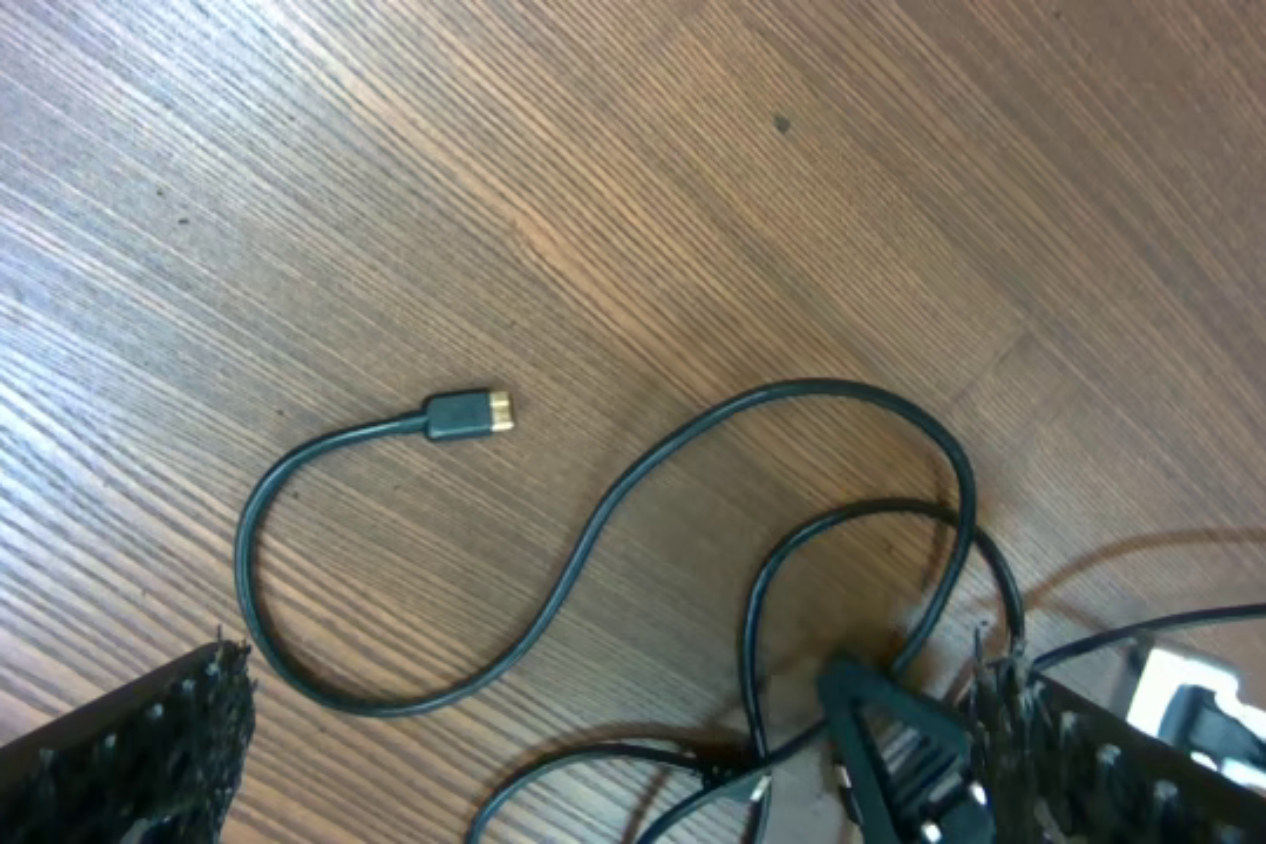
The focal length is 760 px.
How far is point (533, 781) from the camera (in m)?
0.294
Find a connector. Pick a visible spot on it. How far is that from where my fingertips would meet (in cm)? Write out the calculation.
Where the fingertips would meet: at (615, 692), depth ≈ 9.5 cm
Connector: at (463, 413), depth ≈ 24.4 cm
Ahead = object depth − fingertip depth = 24.4 − 9.5 = 14.9 cm
Right of the fingertips ≈ -5.0 cm
Down from the fingertips ≈ -3.7 cm
Straight-line distance = √(ahead² + right² + down²) = √(14.9² + (-5.0)² + (-3.7)²) = 16.1 cm
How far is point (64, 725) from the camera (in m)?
0.069
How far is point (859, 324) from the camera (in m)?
0.265
